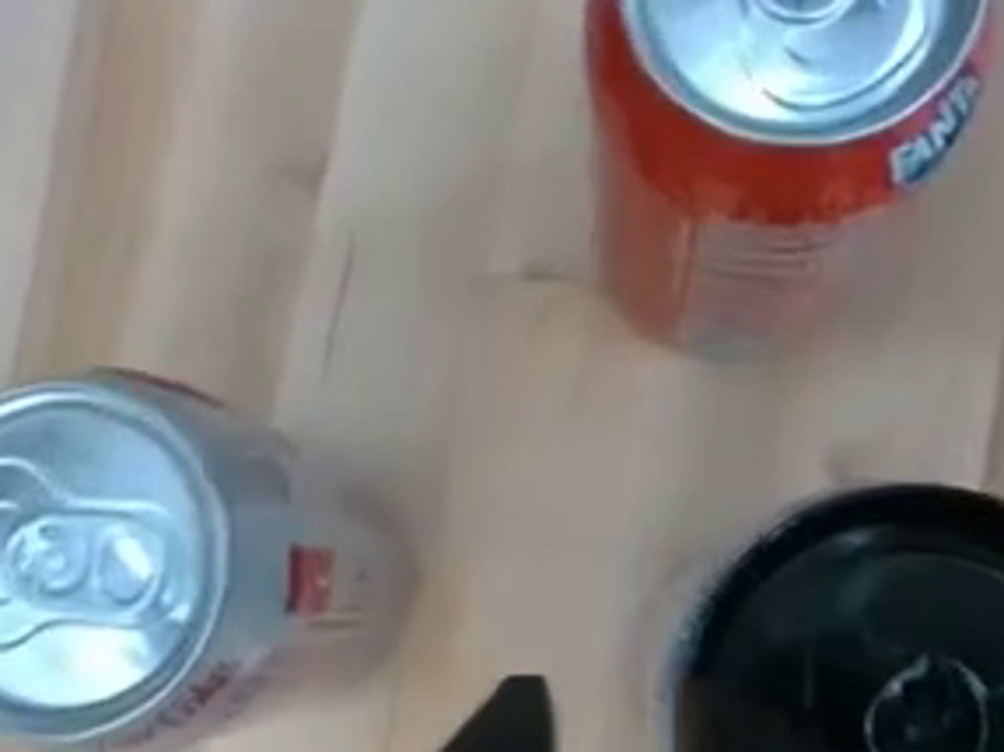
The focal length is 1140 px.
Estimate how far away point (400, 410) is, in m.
0.292
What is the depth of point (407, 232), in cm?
29.4
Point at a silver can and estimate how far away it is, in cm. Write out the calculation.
Location: (145, 575)
Edges: (53, 750), (224, 409)
Apparent span = sqrt((224 - 53)^2 + (750 - 409)^2) = 381 px
Physical span: about 5.8 cm
Distance from the camera = focal length * physical span / apparent span = 1140 * 5.8 / 381 = 17.4 cm
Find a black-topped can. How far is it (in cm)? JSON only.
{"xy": [914, 624], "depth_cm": 12.8}
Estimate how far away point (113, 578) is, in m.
0.171
